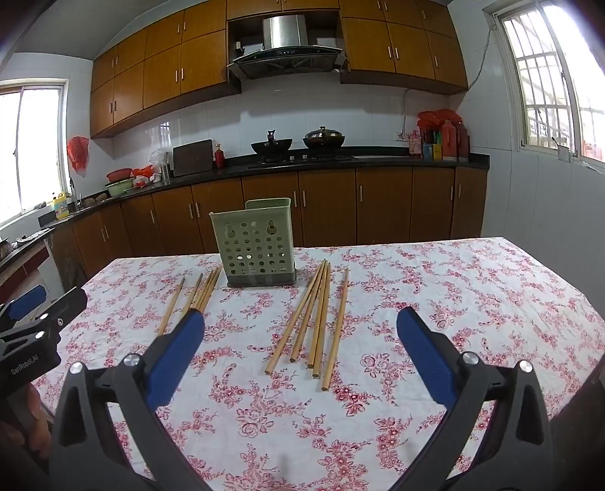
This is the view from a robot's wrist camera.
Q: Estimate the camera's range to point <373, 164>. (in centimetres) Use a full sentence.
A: The estimated depth of point <373, 164> from the camera is 141.0cm.
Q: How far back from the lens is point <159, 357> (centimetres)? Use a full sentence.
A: In camera coordinates, point <159, 357> has a depth of 6.8cm.
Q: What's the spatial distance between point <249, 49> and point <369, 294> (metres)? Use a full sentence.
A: Measured in 3D, the distance from point <249, 49> to point <369, 294> is 2.257m.
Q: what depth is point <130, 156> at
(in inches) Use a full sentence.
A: From the lens, point <130, 156> is about 73.7in away.
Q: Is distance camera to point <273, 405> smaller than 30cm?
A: yes
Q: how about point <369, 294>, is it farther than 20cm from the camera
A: yes
